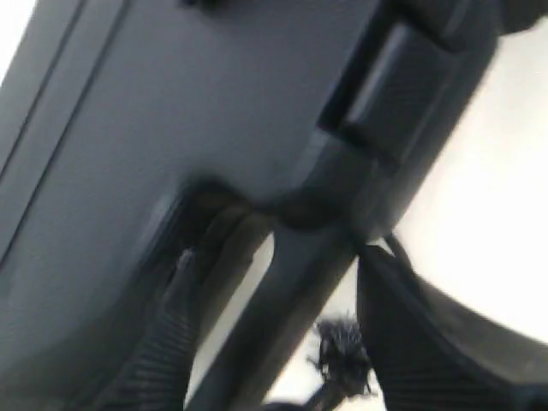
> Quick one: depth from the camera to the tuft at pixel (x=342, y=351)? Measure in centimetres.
Approximately 26.0 centimetres.
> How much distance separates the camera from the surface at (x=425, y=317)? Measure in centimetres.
Approximately 7.7 centimetres.
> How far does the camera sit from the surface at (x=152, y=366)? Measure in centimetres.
Approximately 8.3 centimetres.
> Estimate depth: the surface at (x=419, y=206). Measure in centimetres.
Approximately 25.3 centimetres.
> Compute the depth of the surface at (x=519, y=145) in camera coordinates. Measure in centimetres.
Approximately 24.5 centimetres.
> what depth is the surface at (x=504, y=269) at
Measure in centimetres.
Approximately 25.1 centimetres.
